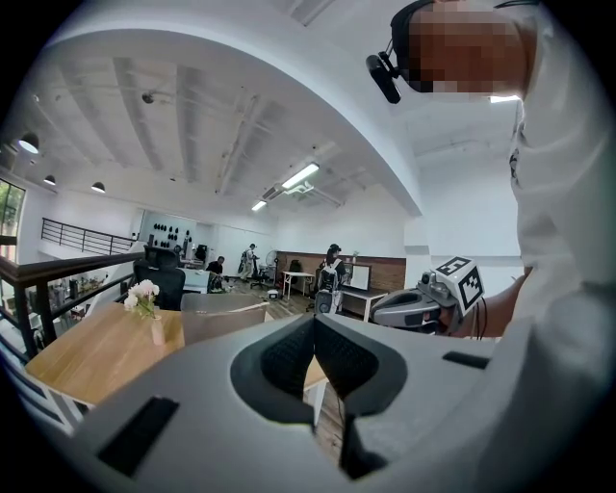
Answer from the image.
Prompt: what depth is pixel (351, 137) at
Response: around 91.4 cm

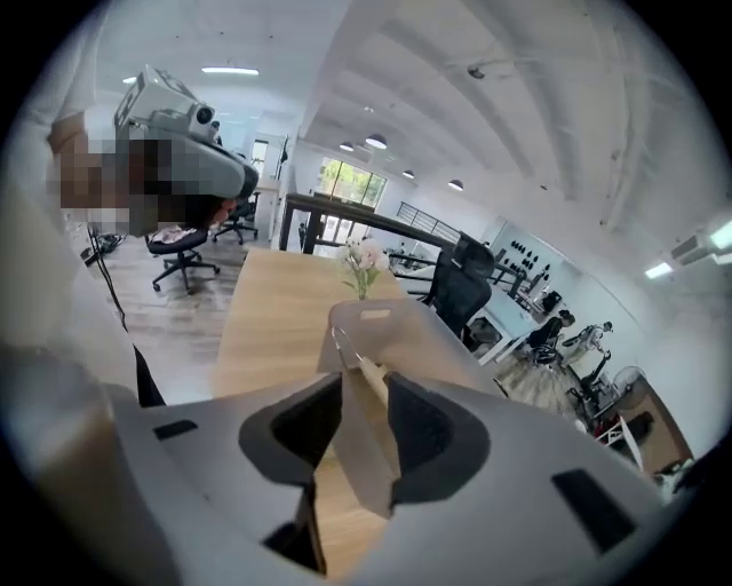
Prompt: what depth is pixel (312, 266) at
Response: around 81.0 cm

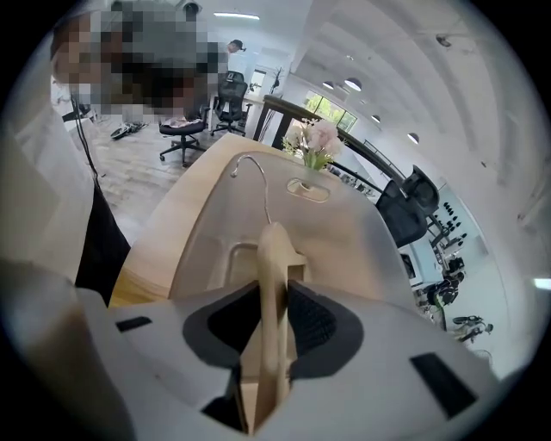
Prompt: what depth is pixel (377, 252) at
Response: around 18.4 cm

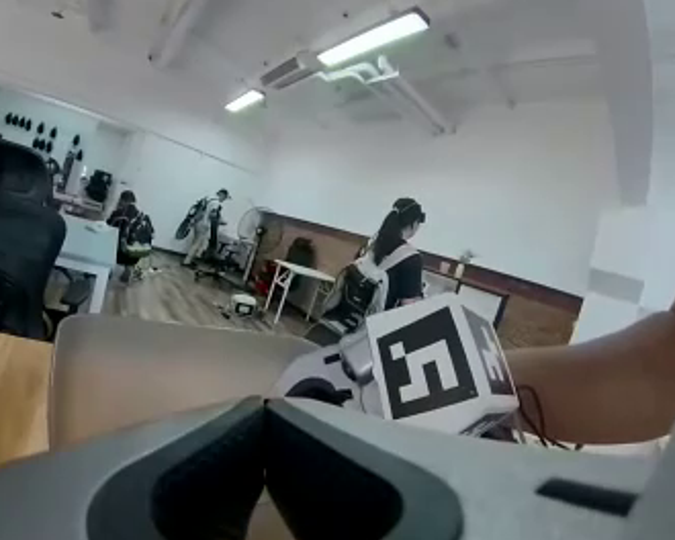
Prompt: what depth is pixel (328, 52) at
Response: around 247.0 cm

